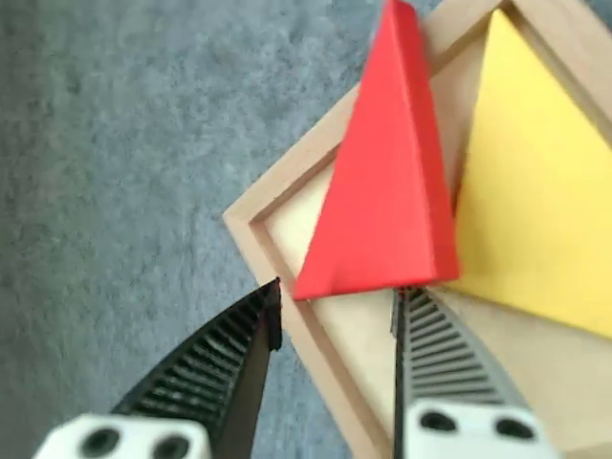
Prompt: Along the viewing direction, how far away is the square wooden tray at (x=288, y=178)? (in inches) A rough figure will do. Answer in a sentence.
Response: The distance from the camera to the square wooden tray at (x=288, y=178) is 5 inches.

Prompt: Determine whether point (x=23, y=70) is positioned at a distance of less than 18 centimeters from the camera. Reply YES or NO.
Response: NO

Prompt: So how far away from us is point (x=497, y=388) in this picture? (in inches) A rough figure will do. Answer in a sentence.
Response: The distance between the lens and point (x=497, y=388) is 3 inches.

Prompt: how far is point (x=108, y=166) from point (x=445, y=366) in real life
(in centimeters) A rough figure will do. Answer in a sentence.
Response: The real-world distance between point (x=445, y=366) and point (x=108, y=166) is approximately 19 centimeters.

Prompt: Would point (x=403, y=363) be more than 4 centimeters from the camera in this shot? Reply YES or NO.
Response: YES

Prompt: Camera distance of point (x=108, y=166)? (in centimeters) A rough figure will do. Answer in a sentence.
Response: Along the camera's viewing axis, point (x=108, y=166) is 21 centimeters out.

